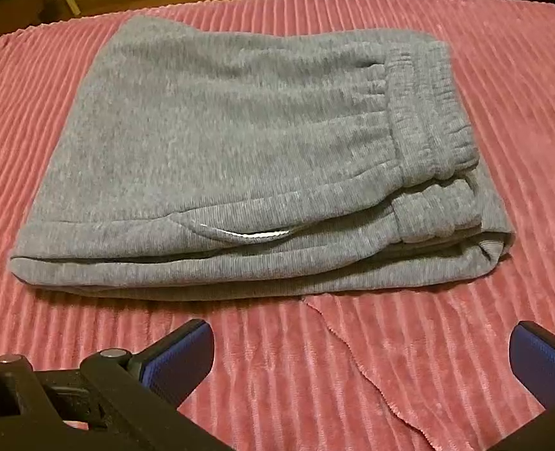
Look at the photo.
<question>Which has the larger depth value, the surface at (251, 381) or the surface at (164, 114)?</question>
<answer>I'd go with the surface at (164, 114).</answer>
<question>Which has the larger depth value, the surface at (173, 353) or the surface at (267, 405)?</question>
<answer>I'd go with the surface at (267, 405).</answer>
<question>Which has the larger depth value, the surface at (545, 158) or the surface at (301, 409)?</question>
<answer>I'd go with the surface at (545, 158).</answer>
<question>Range to the surface at (221, 133)?</question>
<answer>The depth is 349 mm.</answer>
<question>Could you tell me how far apart the surface at (267, 405) and the surface at (164, 114) really are?</question>
<answer>It's about 235 mm.</answer>
